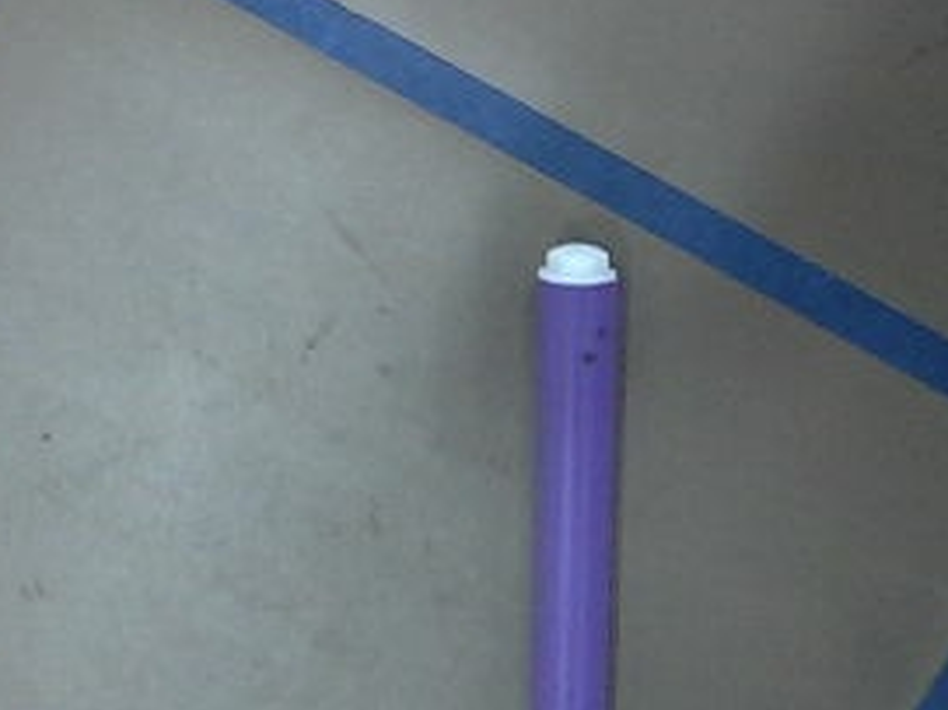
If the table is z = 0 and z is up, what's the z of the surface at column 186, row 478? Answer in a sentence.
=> Its height is 0.0 inches.
